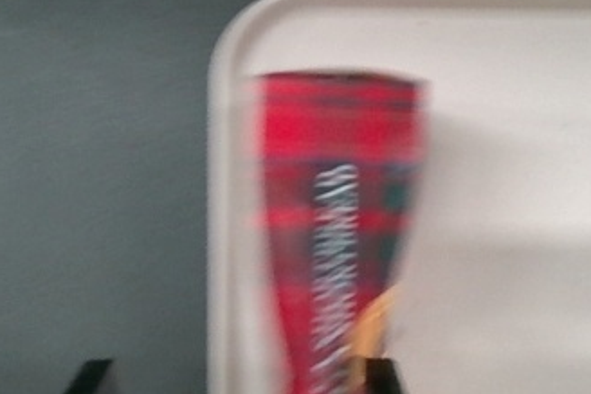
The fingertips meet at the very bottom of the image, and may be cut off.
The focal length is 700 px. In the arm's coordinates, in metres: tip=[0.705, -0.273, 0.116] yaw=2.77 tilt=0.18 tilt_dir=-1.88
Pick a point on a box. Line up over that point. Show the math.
Box: pixel (336, 240)
Going straight down, the gripper lands at: (254, 299)
Error right in the image ≈ 0.024 m
Error up in the image ≈ 0.034 m
Image right, in the arm's axes = (cos(yaw), sin(yaw)) = (cos(2.77), sin(2.77)) = (-0.932, 0.363)
Image up, in the arm's axes = (-sin(yaw), cos(yaw)) = (-0.363, -0.932)
Move = error right × image right + error up × image up = 0.024 × (-0.932, 0.363) + 0.034 × (-0.363, -0.932) = (-0.035, -0.023) m
Goal = tip + move = (0.705, -0.273) + (-0.035, -0.023) = (0.670, -0.296) m
Distance to move = √((-0.035)² + (-0.023)²) = 0.042 m
Lined up to begin with (within 0.02 m)? 0.042 ≥ 0.02, so no
